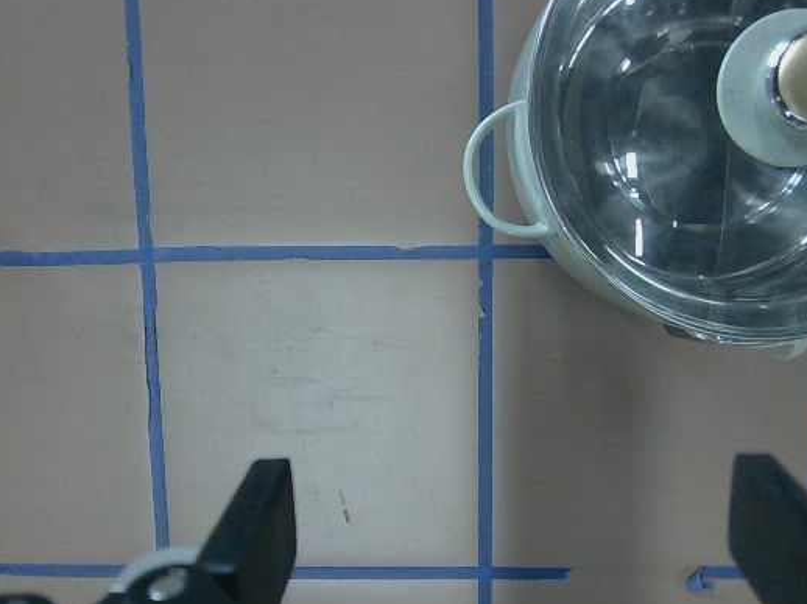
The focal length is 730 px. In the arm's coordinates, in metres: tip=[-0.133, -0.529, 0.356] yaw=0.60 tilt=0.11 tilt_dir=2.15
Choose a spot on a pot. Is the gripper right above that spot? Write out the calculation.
Pot: at (723, 108)
Where the gripper would land: (485, 305)
Offset right in the image ~ 0.107 m
Offset up in the image ~ 0.106 m
Image right, in the arm's axes = (cos(yaw), sin(yaw)) = (cos(0.60), sin(0.60)) = (0.825, 0.565)
Image up, in the arm's axes = (-sin(yaw), cos(yaw)) = (-0.565, 0.825)
Move = offset right * image right + offset up * image up = 0.107 * (0.825, 0.565) + 0.106 * (-0.565, 0.825) = (0.028, 0.148) m
Goal = tip + move = (-0.133, -0.529) + (0.028, 0.148) = (-0.105, -0.381) m
Length of the move = sqrt(0.028**2 + 0.148**2) = 0.151 m
Lined up (within 0.02 m)? 0.151 >= 0.02, so no
